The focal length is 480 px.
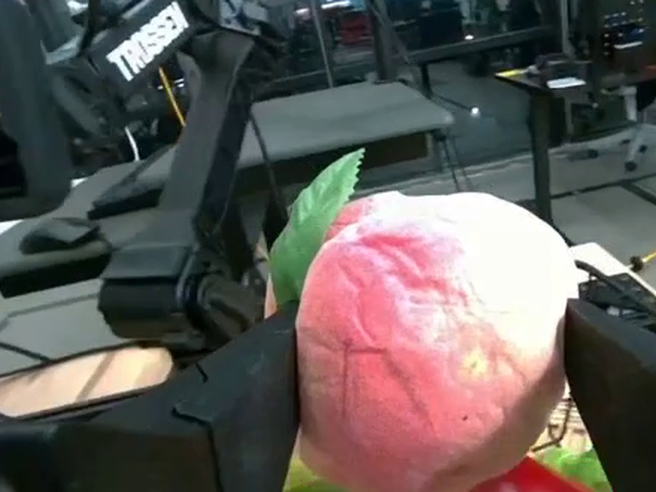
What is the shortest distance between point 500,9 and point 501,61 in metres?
0.33

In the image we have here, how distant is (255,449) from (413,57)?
3452 mm

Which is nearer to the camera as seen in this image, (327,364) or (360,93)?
(327,364)

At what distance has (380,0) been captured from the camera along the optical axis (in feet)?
3.42

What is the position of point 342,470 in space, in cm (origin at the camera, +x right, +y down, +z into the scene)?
(0.3, 4.2, 9.2)

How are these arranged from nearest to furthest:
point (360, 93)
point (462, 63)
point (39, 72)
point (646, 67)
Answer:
point (39, 72)
point (360, 93)
point (646, 67)
point (462, 63)

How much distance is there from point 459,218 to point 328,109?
85.3 cm

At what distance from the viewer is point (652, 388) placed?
0.07m

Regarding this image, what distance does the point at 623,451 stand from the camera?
75mm

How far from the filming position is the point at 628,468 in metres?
0.07

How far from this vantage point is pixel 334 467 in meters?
0.09

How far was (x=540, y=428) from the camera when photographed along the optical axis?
0.298 ft

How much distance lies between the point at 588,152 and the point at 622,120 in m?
0.30

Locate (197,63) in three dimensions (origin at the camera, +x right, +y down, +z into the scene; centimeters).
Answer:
(-11.3, -16.0, 43.8)

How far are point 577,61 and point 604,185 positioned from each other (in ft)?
3.35

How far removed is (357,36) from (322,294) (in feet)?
11.02

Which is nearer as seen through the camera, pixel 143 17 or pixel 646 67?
pixel 143 17

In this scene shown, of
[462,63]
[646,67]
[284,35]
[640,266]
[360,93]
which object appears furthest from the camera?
[462,63]

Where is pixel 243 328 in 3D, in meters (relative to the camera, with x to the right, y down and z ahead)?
(-0.063, 0.064, 0.387)

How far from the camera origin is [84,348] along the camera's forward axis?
1.984ft

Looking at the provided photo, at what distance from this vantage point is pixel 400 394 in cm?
8.4

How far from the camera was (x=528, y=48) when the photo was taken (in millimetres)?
3042
